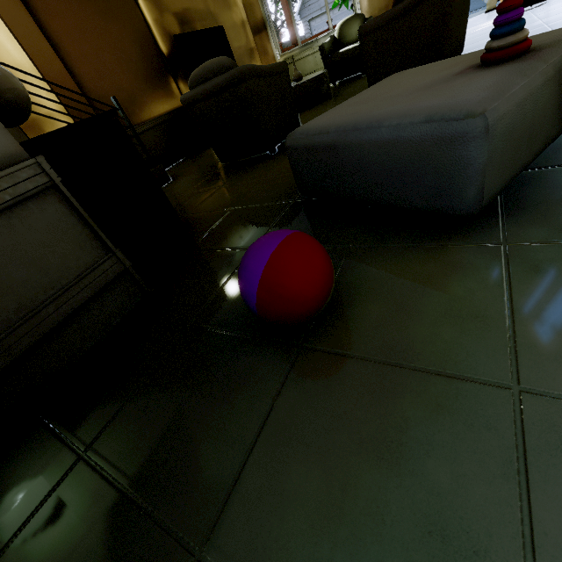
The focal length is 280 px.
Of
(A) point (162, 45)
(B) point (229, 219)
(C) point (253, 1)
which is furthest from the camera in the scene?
(C) point (253, 1)

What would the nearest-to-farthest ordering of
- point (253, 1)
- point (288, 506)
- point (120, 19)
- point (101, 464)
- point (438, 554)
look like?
1. point (438, 554)
2. point (288, 506)
3. point (101, 464)
4. point (120, 19)
5. point (253, 1)

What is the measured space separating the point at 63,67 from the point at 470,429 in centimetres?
514

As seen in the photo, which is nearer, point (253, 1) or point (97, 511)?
point (97, 511)

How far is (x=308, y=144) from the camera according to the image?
130 cm

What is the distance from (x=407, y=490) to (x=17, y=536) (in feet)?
3.08

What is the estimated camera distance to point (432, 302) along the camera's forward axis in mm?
799

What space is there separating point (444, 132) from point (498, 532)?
3.05 ft

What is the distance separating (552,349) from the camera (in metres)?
0.60

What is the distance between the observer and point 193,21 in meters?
5.07

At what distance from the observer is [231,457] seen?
66 centimetres

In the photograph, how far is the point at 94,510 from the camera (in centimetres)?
68

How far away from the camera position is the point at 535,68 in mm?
889

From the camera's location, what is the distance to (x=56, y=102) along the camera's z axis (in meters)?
2.69

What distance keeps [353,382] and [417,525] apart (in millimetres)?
282

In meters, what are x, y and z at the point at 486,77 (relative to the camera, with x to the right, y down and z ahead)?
(0.68, -0.67, 0.93)

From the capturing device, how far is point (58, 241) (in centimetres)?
106

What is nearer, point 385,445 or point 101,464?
point 385,445

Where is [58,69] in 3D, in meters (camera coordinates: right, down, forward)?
(-2.71, -2.57, 3.42)

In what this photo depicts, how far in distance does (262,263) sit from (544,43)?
1.31 metres

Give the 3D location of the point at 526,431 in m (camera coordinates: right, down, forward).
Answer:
(0.45, 0.27, 0.51)

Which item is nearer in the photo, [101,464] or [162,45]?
[101,464]

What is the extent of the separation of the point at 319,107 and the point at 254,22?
13.2 feet
